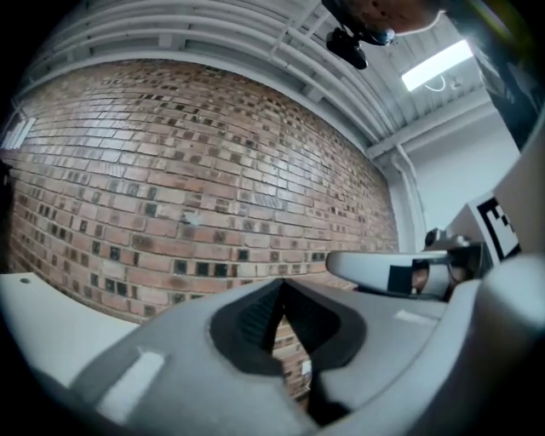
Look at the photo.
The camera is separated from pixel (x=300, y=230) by 0.613 m.
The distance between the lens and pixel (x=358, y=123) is 1.142 m.
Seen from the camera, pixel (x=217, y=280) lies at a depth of 0.397 m.
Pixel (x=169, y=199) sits 0.374 m from the camera.
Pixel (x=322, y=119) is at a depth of 1.049 m.
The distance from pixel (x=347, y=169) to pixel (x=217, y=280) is 1.231 m.
